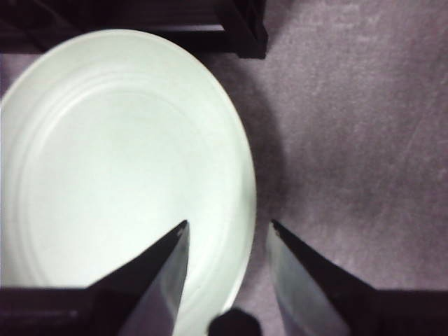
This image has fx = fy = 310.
### Determine whether the gripper is lined up with the green plate at (120, 169) to a tolerance of 32 millimeters.
No.

### What is the forward (approach-axis) distance from the jaw tips to the green plate at (120, 169)? Answer in millimetres. A rough figure will do.
78

